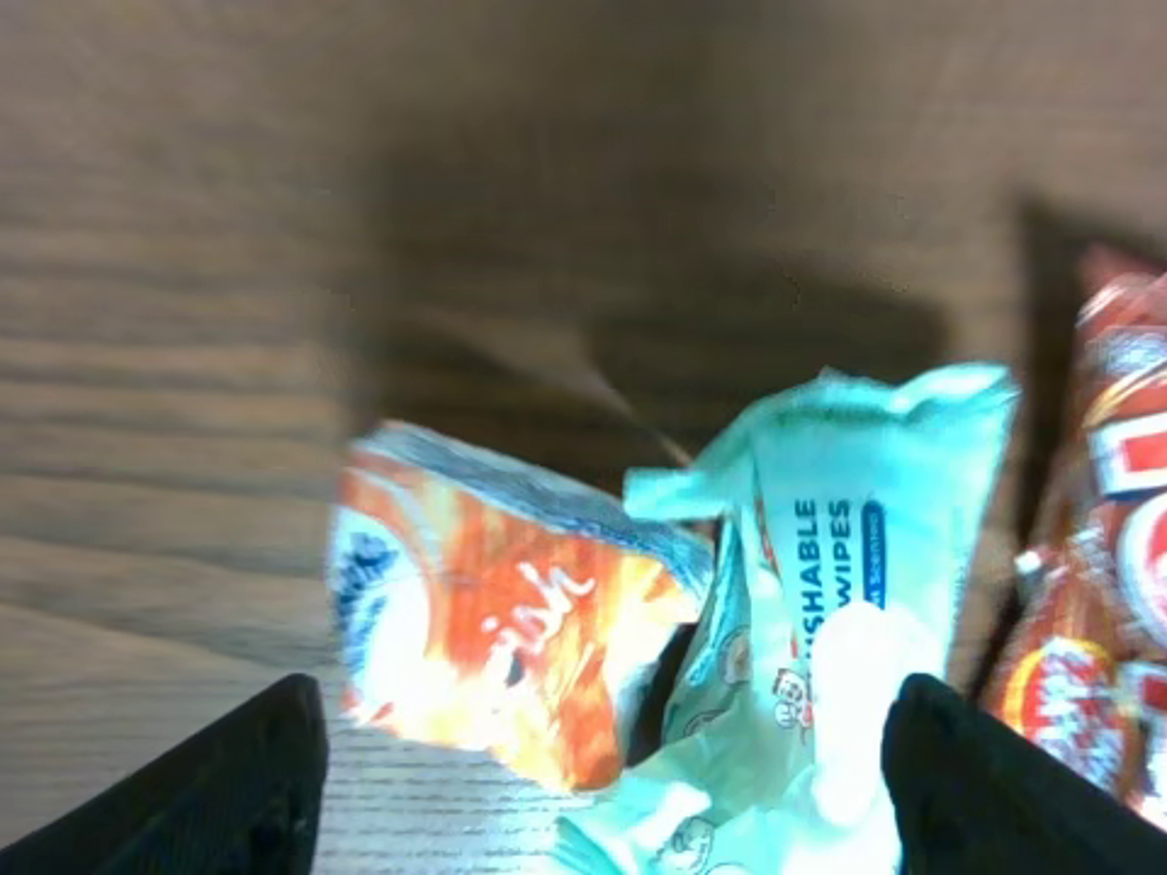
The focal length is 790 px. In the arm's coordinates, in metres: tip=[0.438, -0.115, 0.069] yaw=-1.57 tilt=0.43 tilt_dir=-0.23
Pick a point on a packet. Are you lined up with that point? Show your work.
Packet: pixel (514, 596)
Where the gripper would land: (575, 628)
Error right in the image ≈ -0.010 m
Error up in the image ≈ 0.005 m
Image right, in the arm's axes = (cos(yaw), sin(yaw)) = (cos(-1.57), sin(-1.57)) = (0.001, -1.000)
Image up, in the arm's axes = (-sin(yaw), cos(yaw)) = (1.000, 0.001)
Move = error right × image right + error up × image up = -0.010 × (0.001, -1.000) + 0.005 × (1.000, 0.001) = (0.005, 0.010) m
Target = tip + move = (0.438, -0.115) + (0.005, 0.010) = (0.443, -0.105) m
Length of the move = √(0.005² + 0.010²) = 0.011 m
Lined up (within 0.02 m)? 0.011 < 0.02, so yes
